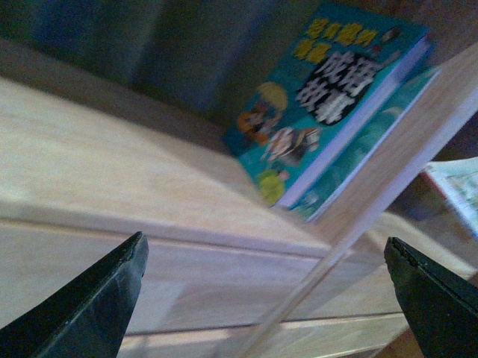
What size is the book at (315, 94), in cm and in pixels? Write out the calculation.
Real size ≈ 21.7 cm
Opposite edges: (248, 172), (384, 16)
Size in pixels = √((384 - 248)² + (172 - 16)²) = 207 px
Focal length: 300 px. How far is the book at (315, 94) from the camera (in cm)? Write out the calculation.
Depth = focal length · real size / size in pixels = 300 · 21.7 / 207 = 31.4 cm
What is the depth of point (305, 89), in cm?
34.1
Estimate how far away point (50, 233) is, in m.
0.197
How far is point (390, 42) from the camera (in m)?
0.280
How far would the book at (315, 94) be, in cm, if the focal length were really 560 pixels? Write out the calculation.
Depth = focal length · real size / size in pixels = 560 · 21.7 / 207 = 58.7 cm
